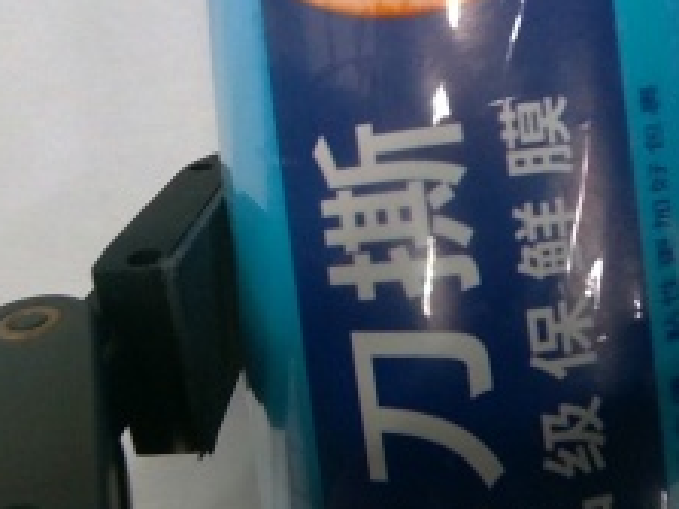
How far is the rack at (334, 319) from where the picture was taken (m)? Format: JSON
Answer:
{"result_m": null}
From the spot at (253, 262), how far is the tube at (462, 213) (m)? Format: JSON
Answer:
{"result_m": 0.027}
